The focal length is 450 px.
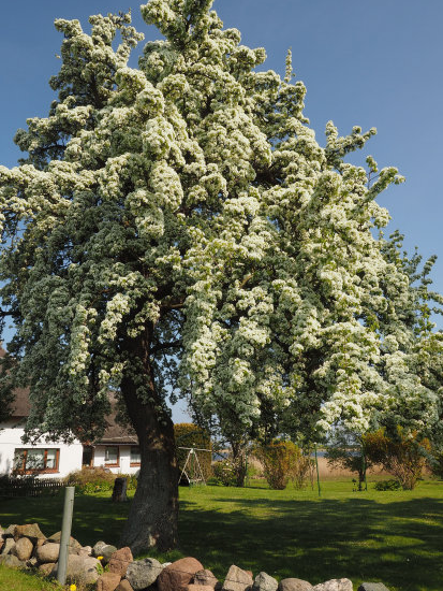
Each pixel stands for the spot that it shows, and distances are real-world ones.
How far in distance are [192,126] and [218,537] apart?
14021 mm

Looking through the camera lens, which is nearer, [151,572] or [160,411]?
[151,572]

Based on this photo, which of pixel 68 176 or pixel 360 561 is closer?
pixel 360 561

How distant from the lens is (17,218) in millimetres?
14646

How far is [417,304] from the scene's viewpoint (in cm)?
1499

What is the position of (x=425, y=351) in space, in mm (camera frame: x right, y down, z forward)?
(5179, 1434, 11482)

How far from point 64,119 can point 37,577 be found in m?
15.1

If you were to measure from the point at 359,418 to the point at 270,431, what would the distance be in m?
3.88

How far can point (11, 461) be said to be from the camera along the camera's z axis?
3440 centimetres

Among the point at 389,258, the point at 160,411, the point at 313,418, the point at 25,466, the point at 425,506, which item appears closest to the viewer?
the point at 313,418

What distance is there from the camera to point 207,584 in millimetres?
8268

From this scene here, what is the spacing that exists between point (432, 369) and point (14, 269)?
13.8 meters

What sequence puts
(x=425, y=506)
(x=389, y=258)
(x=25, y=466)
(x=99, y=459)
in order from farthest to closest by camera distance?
(x=99, y=459)
(x=25, y=466)
(x=425, y=506)
(x=389, y=258)

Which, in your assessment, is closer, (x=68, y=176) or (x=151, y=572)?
(x=151, y=572)

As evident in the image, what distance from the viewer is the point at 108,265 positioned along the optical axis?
1263cm

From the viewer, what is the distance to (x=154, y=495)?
43.2 feet

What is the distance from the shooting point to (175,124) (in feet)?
43.4

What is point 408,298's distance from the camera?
15.0 meters

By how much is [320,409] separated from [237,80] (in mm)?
12469

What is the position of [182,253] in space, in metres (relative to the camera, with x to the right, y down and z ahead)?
(-1.21, -1.33, 14.01)

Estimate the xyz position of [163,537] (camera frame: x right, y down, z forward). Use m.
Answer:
(-1.65, 6.90, 12.65)

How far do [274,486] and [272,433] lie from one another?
75.7 feet

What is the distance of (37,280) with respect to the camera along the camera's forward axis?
13.8 meters
